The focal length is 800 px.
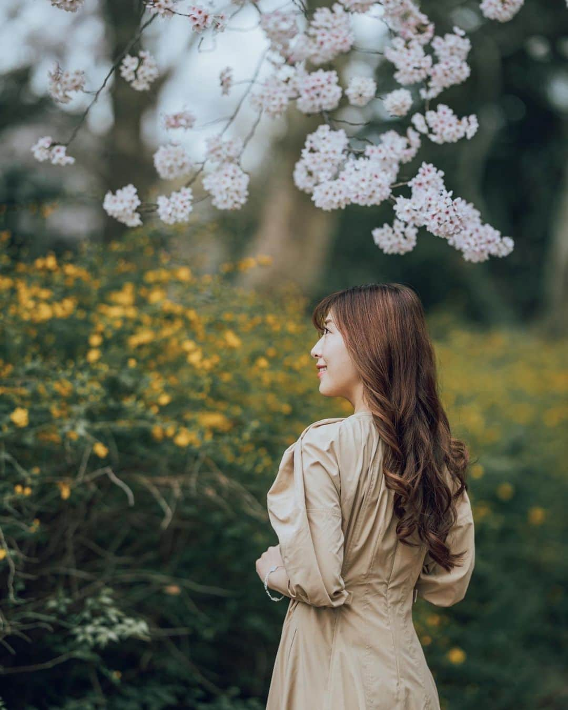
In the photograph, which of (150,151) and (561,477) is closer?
(561,477)

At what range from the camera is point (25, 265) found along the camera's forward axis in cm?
361

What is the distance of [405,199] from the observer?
2.31m

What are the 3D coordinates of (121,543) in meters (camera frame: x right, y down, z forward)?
(-0.69, 0.80, 3.41)

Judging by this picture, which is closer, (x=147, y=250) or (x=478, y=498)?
(x=147, y=250)

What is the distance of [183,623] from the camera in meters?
3.40

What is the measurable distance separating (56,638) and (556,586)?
3514mm

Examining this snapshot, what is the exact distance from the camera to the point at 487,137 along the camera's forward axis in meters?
11.3

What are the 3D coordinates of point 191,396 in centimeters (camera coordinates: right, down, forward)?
(-38, 17, 329)

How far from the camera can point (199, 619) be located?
339cm

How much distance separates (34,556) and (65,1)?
1.97 m

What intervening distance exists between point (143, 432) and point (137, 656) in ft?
3.13

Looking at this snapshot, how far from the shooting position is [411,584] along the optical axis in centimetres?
206

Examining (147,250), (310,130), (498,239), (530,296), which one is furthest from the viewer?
(530,296)

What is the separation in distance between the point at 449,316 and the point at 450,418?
18.8ft

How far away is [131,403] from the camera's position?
2.91 meters

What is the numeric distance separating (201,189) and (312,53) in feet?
33.8

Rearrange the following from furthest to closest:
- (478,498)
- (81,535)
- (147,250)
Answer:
(478,498) → (147,250) → (81,535)

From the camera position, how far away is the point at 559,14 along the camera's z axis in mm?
10391

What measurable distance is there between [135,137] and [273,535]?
4.07 meters

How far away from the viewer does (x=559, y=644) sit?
16.2 feet

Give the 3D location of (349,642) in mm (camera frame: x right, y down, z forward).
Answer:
(156, 683, 1900)

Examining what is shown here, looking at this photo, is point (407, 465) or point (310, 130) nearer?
point (407, 465)
